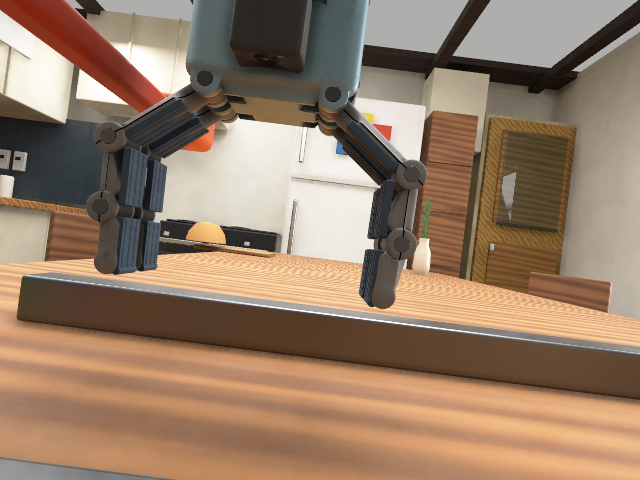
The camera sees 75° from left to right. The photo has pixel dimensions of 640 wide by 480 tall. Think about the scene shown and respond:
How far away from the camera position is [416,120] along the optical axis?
3423 mm

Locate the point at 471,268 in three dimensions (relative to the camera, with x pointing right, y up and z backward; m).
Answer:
(1.347, -0.253, -3.682)

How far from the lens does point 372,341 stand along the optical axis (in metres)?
0.31

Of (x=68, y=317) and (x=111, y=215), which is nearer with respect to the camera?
(x=111, y=215)

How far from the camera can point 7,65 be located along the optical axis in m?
3.00

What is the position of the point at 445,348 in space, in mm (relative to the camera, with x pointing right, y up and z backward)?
(94, -81, -309)

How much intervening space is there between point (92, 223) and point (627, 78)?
3755 millimetres

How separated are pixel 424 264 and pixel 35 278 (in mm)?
1935

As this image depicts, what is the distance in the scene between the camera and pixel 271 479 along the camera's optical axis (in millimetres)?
147

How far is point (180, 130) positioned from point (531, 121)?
411.8 cm

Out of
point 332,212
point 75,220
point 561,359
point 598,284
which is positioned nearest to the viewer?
point 561,359

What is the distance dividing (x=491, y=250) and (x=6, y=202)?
11.941 ft

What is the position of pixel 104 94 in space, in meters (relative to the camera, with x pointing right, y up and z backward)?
(-1.868, 1.261, -3.589)

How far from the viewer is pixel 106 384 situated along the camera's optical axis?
0.698 ft

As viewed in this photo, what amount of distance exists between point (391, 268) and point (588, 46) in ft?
12.66

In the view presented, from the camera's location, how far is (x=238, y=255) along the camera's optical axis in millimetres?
1751

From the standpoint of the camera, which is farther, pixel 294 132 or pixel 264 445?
pixel 294 132

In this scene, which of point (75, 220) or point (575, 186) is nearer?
point (75, 220)

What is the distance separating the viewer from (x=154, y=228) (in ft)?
0.77

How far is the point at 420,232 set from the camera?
3391 millimetres

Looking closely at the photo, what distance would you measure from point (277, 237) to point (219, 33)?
3.35 meters

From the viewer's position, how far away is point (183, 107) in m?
0.20

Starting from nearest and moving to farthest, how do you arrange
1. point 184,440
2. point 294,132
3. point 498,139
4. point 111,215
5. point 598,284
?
point 184,440, point 111,215, point 598,284, point 498,139, point 294,132
